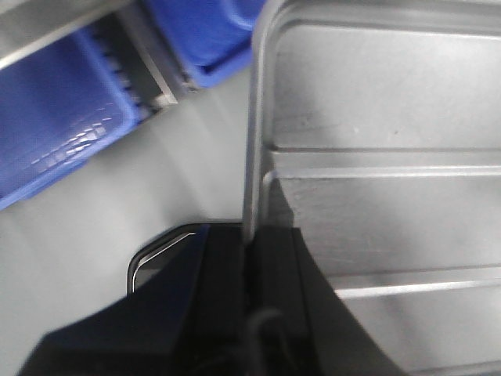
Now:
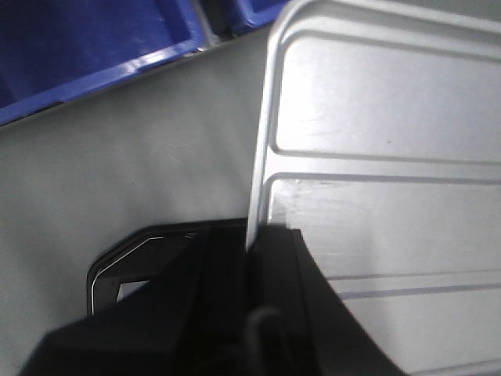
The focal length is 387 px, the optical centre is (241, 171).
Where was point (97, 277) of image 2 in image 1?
[137, 270]
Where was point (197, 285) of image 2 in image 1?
on the gripper
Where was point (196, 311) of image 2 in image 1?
on the gripper
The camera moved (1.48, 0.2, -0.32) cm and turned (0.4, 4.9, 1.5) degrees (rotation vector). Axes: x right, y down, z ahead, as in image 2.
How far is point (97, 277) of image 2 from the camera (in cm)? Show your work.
In image 1: (137, 270)
Lens distortion: small
With the camera's turn undone = (137, 270) rotated by (-0.4, -4.9, -1.5) degrees = (103, 279)
Parallax in x = 103 − 97 = 6 px, too small to triangulate
Depth by eye ≈ 87.7 cm
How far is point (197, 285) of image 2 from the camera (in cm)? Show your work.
In image 1: it moves with the camera, so can't triangulate
Depth by eye ≈ 8.9 cm
